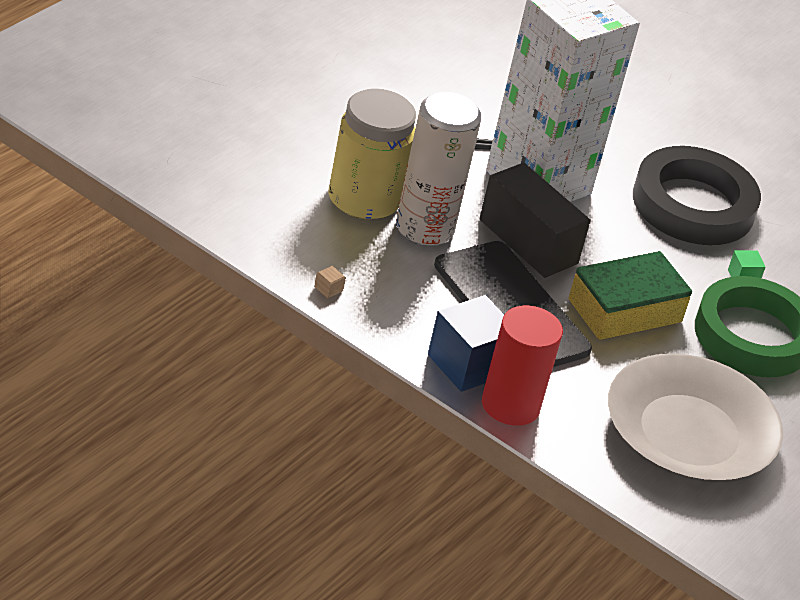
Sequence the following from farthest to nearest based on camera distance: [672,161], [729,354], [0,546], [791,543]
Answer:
[0,546] → [672,161] → [729,354] → [791,543]

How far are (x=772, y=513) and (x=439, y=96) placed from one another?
44.8 cm

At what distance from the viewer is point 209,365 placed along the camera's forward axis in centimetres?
279.4

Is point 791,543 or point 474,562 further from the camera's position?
point 474,562

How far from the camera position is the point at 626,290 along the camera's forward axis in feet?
6.34

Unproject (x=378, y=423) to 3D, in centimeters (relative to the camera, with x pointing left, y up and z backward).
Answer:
(2.6, -15.0, -276.7)

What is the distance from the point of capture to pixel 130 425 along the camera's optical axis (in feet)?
8.84

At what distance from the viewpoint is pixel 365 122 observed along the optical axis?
1.94 metres

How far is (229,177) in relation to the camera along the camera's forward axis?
79.52 inches

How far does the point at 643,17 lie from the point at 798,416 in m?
0.58

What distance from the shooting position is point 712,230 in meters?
2.05

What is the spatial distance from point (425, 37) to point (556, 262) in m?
0.36

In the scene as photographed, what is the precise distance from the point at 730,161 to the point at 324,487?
0.76 metres

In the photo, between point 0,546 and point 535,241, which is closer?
point 535,241

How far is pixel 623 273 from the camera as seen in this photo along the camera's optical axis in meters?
1.95

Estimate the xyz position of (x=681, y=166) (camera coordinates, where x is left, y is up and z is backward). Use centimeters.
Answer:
(-26.2, 12.4, -211.9)

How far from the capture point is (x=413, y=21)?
225.3 cm
